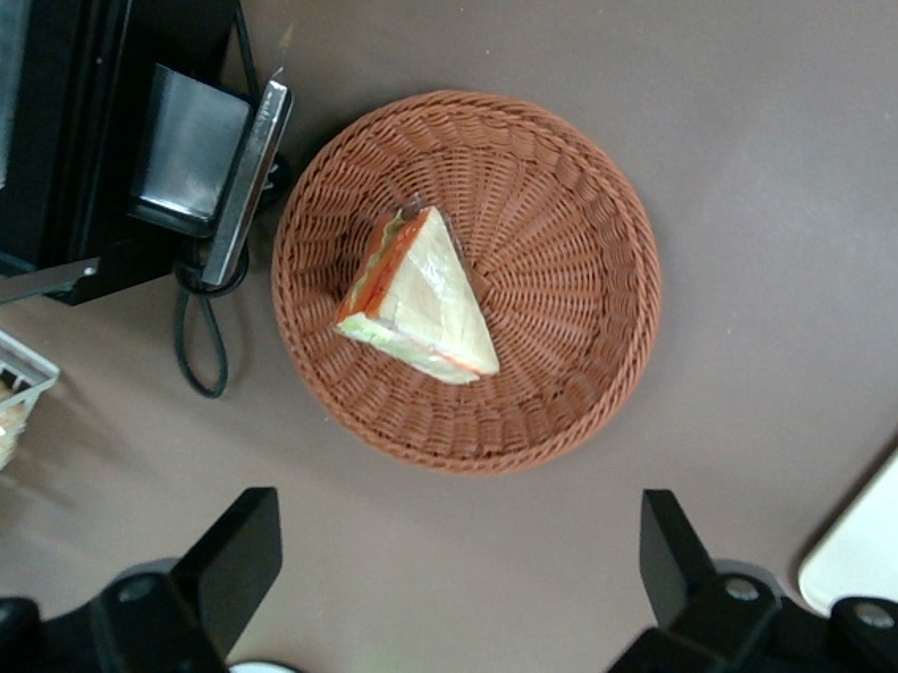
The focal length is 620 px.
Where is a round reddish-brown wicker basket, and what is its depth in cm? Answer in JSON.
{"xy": [586, 214], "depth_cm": 47.4}
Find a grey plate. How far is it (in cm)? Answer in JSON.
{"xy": [194, 160], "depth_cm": 45.1}
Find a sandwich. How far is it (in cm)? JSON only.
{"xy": [417, 298], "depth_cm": 41.3}
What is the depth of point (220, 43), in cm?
46.8
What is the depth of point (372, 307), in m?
0.386
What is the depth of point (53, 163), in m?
0.378
